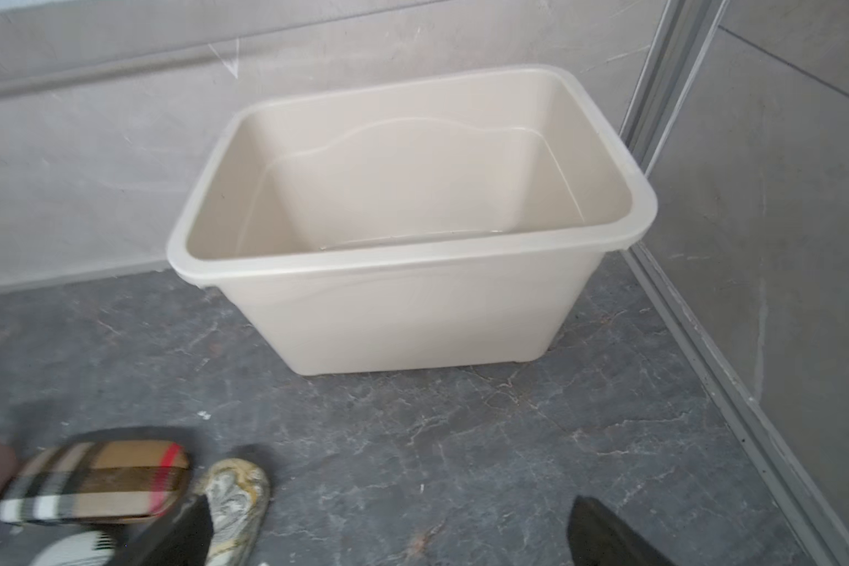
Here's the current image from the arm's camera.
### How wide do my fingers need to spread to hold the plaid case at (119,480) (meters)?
About 0.062m

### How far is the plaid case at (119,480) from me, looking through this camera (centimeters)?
About 29.6cm

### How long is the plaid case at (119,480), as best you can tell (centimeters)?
About 14.6cm

